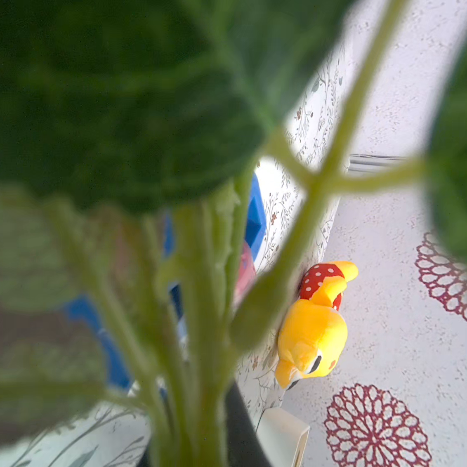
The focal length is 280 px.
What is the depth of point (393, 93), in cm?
48.1
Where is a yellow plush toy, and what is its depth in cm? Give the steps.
Pixel: (314, 331)
Opposite edges: (305, 378), (324, 263)
Apparent size = √((324 - 305)² + (378 - 263)²) = 117 px
Physical size ≈ 16.6 cm
Distance = focal length × physical size / apparent size = 280 × 16.6 / 117 = 39.7 cm
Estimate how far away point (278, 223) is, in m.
0.309
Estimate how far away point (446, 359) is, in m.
0.499
